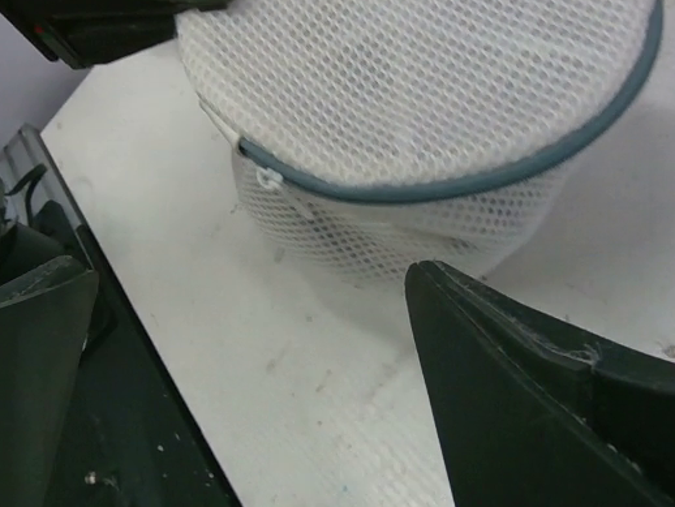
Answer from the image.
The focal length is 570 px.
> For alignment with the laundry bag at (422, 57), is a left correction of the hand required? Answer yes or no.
no
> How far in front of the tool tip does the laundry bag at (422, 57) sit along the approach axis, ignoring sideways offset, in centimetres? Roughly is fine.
7 centimetres
